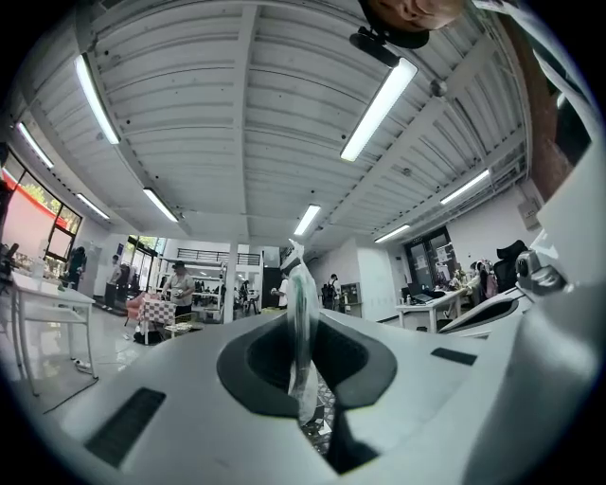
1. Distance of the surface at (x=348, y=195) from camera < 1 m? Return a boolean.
False
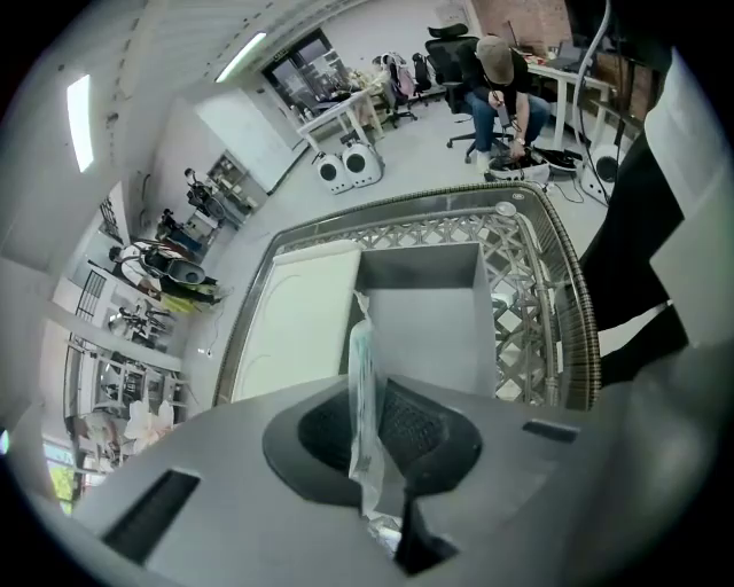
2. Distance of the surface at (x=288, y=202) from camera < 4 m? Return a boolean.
True
